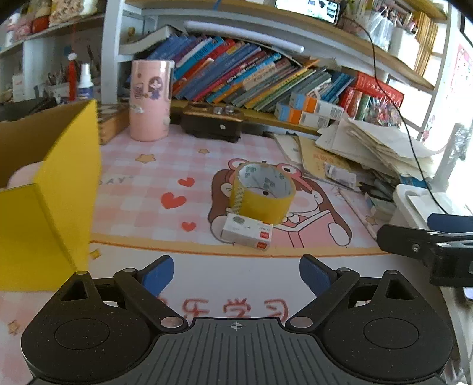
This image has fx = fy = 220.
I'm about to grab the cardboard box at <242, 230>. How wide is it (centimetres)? About 3.3 centimetres.
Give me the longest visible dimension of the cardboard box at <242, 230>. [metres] About 0.053 metres.
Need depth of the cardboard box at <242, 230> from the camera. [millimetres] About 240 millimetres.
